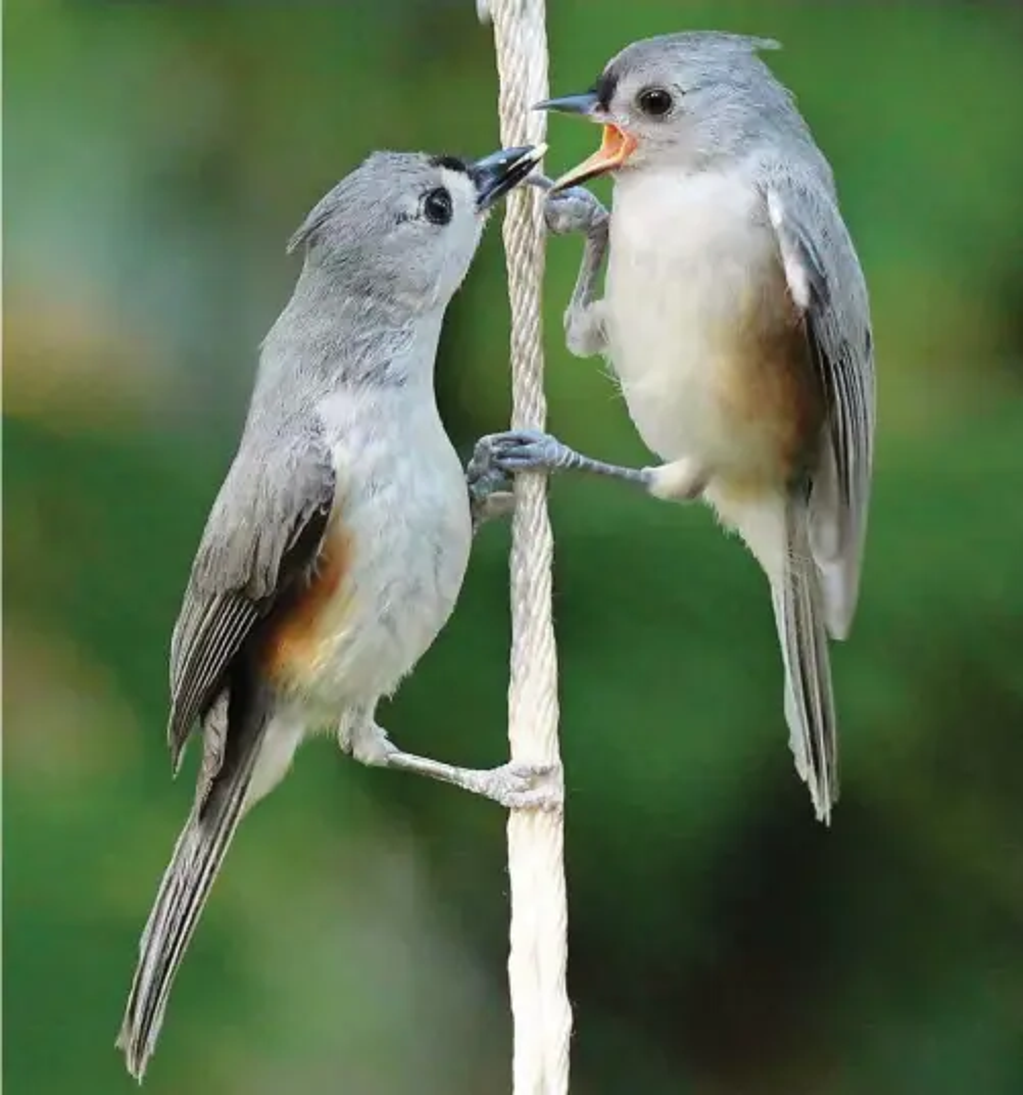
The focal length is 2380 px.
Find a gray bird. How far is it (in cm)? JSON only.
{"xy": [331, 532], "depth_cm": 37.3}
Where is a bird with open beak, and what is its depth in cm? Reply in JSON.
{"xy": [725, 334], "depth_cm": 37.8}
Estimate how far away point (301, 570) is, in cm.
37.6
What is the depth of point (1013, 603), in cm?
48.7
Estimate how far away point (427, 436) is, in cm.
37.2
